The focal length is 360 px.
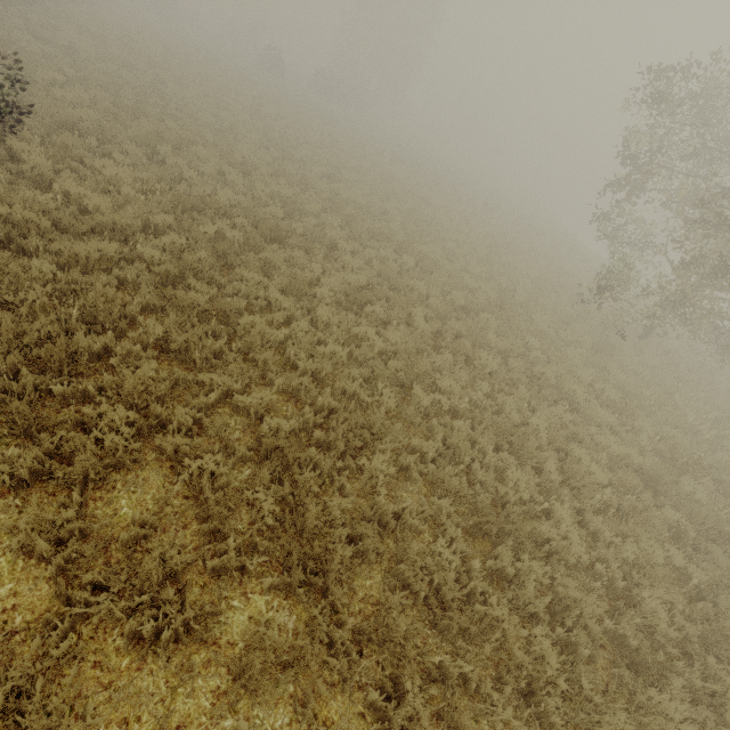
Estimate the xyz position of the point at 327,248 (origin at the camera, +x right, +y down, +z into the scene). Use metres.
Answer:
(-1.15, -3.64, 11.35)

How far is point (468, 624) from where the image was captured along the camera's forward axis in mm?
4094

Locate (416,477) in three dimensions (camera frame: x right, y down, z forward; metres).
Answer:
(0.82, 1.78, 5.79)

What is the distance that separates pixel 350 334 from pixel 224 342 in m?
2.75

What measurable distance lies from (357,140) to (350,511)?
29471mm

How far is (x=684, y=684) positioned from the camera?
16.1 ft

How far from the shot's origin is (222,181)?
39.8 ft

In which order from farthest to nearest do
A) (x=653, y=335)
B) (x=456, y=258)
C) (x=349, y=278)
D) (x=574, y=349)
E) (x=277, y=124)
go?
1. (x=277, y=124)
2. (x=653, y=335)
3. (x=456, y=258)
4. (x=574, y=349)
5. (x=349, y=278)

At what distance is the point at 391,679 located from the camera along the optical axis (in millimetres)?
3836

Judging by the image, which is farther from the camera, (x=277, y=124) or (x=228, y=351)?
(x=277, y=124)

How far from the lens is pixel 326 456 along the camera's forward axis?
5340 mm

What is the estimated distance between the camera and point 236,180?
452 inches

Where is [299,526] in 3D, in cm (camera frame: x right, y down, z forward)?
(-76, 188, 425)

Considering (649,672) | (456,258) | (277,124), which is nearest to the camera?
(649,672)

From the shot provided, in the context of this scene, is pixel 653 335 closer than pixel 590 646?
No

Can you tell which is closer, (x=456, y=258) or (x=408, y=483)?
(x=408, y=483)

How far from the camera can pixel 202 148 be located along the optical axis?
1252cm

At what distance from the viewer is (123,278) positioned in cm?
667

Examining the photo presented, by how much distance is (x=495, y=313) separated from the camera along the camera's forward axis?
12.1 metres

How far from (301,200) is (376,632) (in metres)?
12.8

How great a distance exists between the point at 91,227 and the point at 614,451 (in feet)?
39.4
